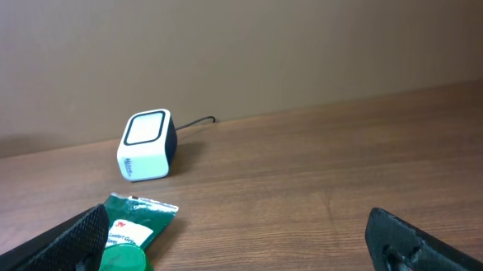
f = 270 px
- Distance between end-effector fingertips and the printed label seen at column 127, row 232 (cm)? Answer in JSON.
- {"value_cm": 28.7}
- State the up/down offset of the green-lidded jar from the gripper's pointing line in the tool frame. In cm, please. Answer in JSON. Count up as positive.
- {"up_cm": -12.9}
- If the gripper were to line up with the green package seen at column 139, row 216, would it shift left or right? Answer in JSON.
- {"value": "left"}
